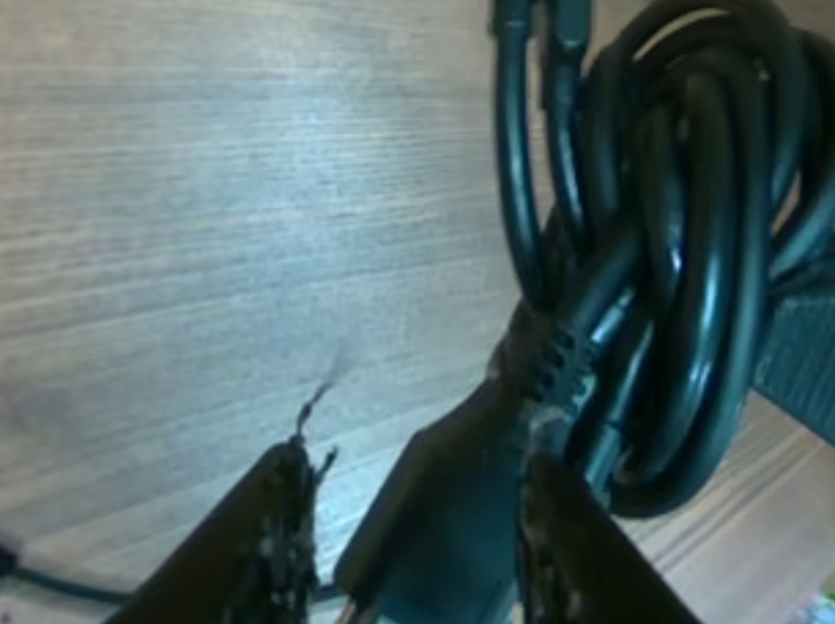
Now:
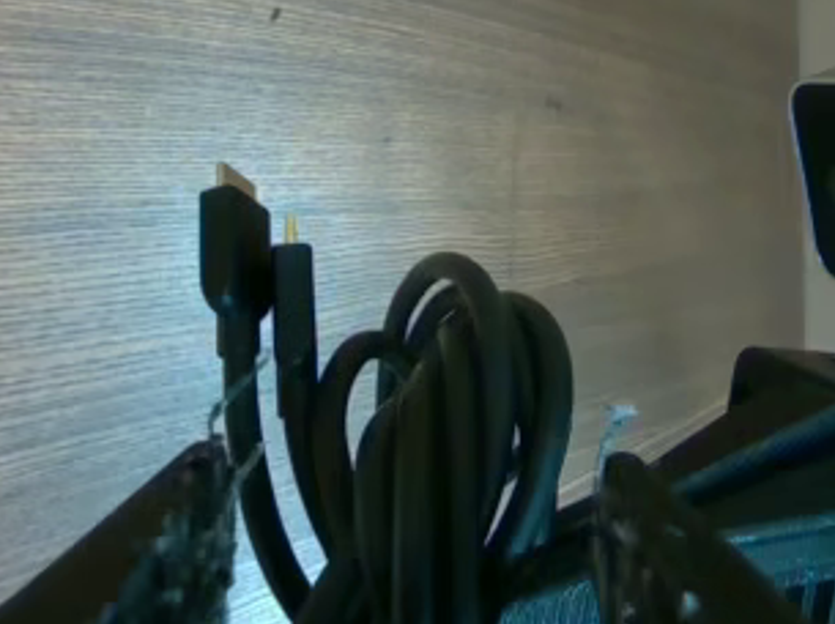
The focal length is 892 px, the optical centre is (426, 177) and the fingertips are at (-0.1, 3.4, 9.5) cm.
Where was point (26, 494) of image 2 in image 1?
[149, 354]
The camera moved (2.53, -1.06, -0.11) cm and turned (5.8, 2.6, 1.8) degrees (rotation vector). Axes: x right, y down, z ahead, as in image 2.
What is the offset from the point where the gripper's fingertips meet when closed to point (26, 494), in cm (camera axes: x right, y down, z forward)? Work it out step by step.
Same point in image 1: (149, 354)
Lens distortion: small
Corrected for the turn = (149, 354) rotated by (-5.8, -2.6, -1.8) degrees = (103, 463)
Disparity in x = 103 − 26 = 77 px
Pixels from centre = 103 − 426 = -323 px
Depth = (focal length × move right − pixels from centre × move ahead) / disparity = (892 × 2.53 − (-323) × (-0.11)) / 77 = (2256.76 − 35.53) / 77 = 2221.23 / 77 = 28.8 cm
Right of the camera ≈ -13.1 cm
Down from the camera ≈ 10.3 cm
From the fingertips = (right, down, depth) − fingertips = (-13.1, 10.3, 28.8) − (-0.1, 3.4, 9.5) = (-13.0, 6.9, 19.3) cm
Between the fingers? no
